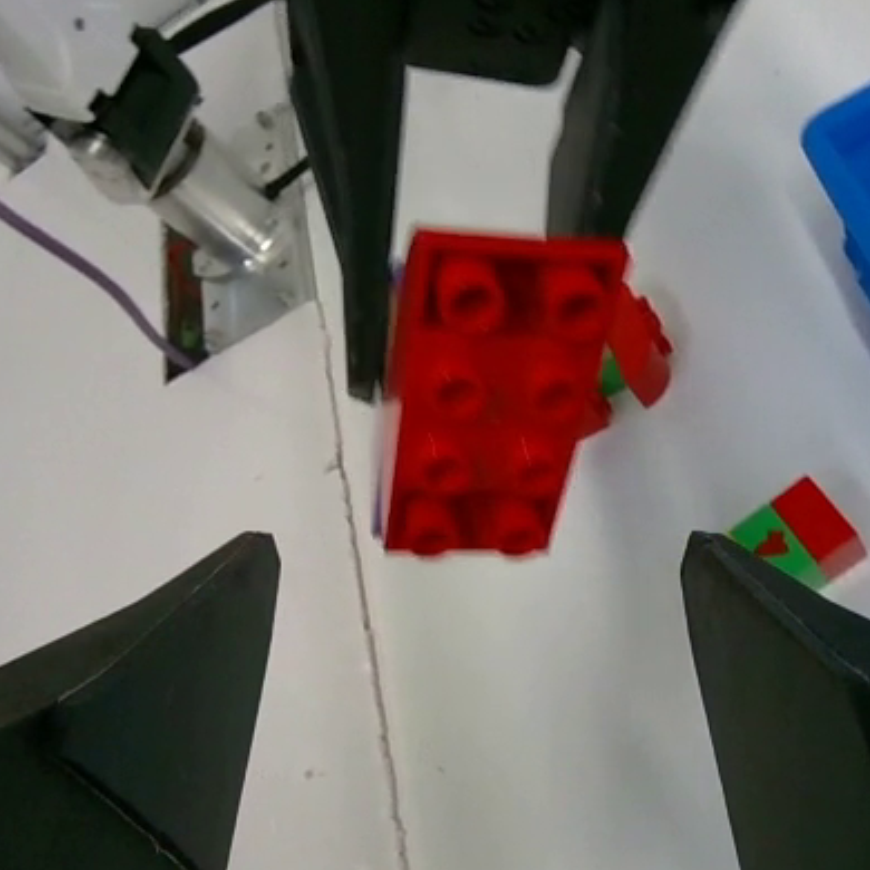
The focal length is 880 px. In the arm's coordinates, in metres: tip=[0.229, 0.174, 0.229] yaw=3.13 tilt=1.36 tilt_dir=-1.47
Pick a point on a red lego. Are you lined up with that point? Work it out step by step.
Red lego: at (500, 391)
Going straight down, the gripper lands at: (493, 572)
Offset right in the picture ≈ 0.014 m
Offset up in the picture ≈ 0.020 m
Picture right, in the arm's axes = (cos(yaw), sin(yaw)) = (cos(3.13), sin(3.13)) = (-1.000, 0.012)
Picture up, in the arm's axes = (-sin(yaw), cos(yaw)) = (-0.012, -1.000)
Move = offset right * picture right + offset up * picture up = 0.014 * (-1.000, 0.012) + 0.020 * (-0.012, -1.000) = (-0.014, -0.020) m
Target = tip + move = (0.229, 0.174) + (-0.014, -0.020) = (0.215, 0.154) m
Distance to move = sqrt((-0.014)^2 + (-0.020)^2) = 0.024 m
Lined up (within 0.02 m)? 0.024 >= 0.02, so no
